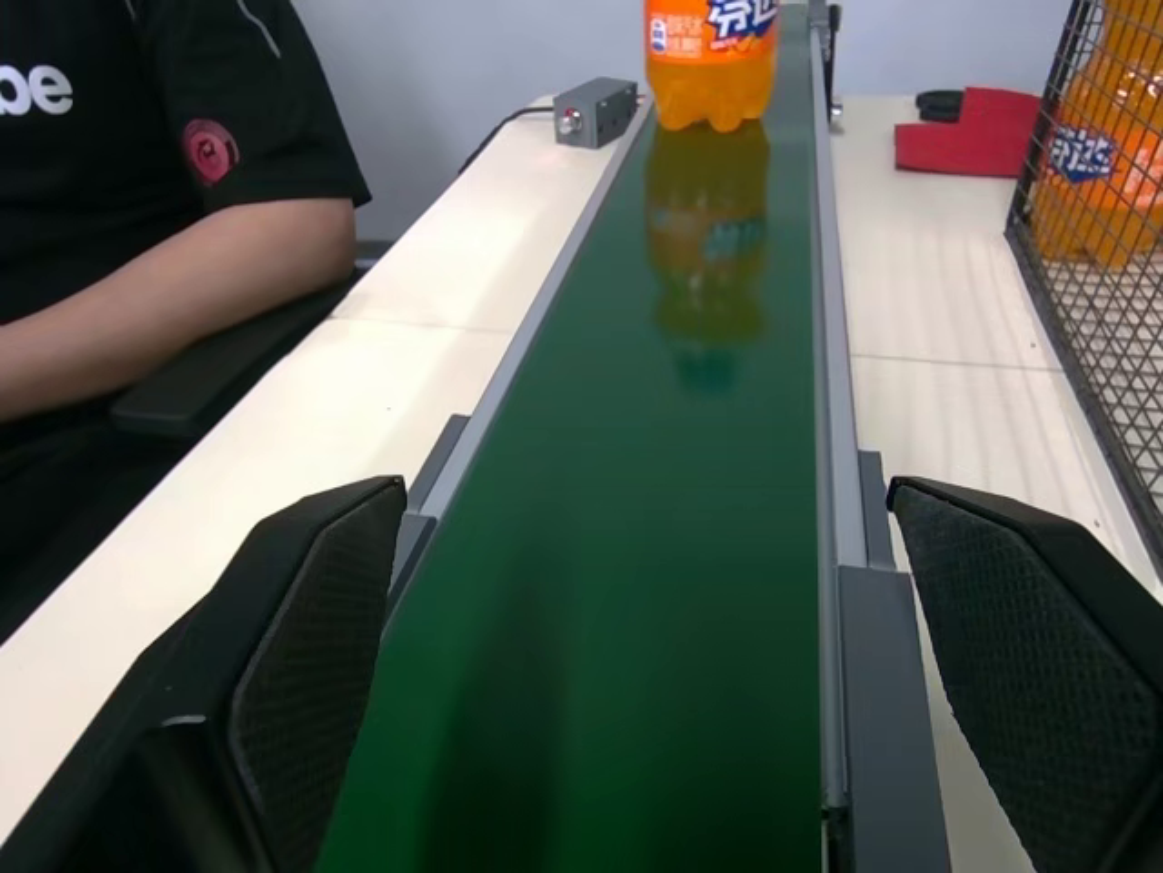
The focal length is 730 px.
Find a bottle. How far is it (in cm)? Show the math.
Location: (711, 64)
Edges: (646, 66), (775, 66)
Span in pixels = 775 - 646 = 129 px
Real span: about 6.0 cm
Distance from the camera = focal length * real span / span in pixels = 730 * 6.0 / 129 = 34.0 cm
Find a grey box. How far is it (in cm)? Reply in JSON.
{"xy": [598, 108], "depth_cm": 53.1}
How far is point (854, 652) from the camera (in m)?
0.120
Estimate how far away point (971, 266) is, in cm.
36.3
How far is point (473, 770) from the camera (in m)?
0.112
